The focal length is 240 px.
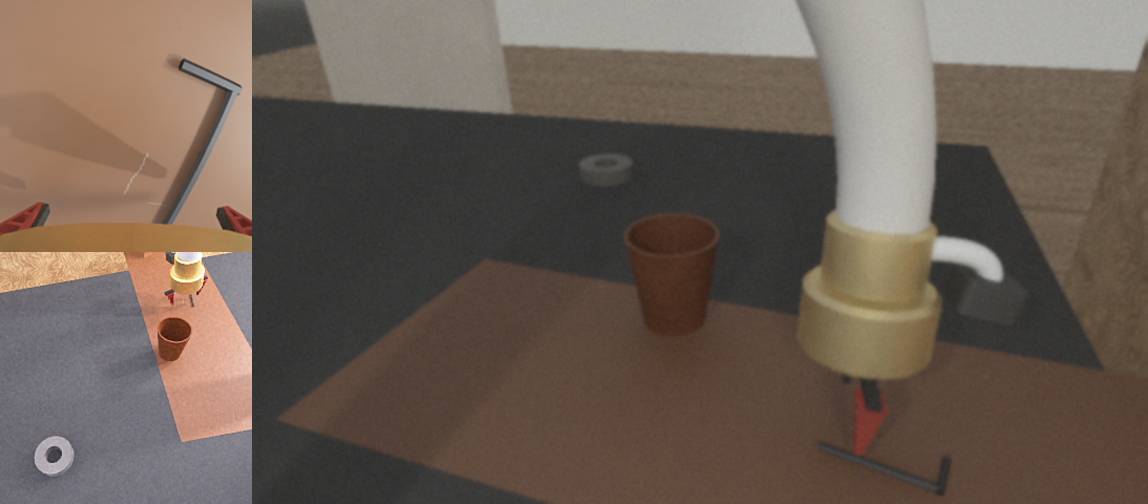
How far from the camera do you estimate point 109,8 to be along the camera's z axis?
0.273 ft

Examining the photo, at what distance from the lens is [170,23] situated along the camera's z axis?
0.286 feet

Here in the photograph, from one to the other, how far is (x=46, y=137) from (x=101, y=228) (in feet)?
0.241

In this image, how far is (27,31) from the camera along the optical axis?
8.3 centimetres

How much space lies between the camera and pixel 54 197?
4.21 inches

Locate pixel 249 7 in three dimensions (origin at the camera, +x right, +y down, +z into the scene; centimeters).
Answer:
(5.4, -5.1, 8.7)

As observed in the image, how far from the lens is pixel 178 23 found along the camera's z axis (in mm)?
87

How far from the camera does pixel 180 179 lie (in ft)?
0.360

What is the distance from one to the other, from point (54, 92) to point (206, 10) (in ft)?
0.230

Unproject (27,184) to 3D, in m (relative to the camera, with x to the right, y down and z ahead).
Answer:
(-0.045, 0.028, 0.104)

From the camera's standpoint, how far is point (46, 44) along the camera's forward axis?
0.086 m

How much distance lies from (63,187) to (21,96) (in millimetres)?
44

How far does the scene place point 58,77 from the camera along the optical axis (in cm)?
9.0

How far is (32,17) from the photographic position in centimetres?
8.2

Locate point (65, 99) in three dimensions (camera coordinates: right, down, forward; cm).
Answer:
(-2.4, -1.0, 9.3)
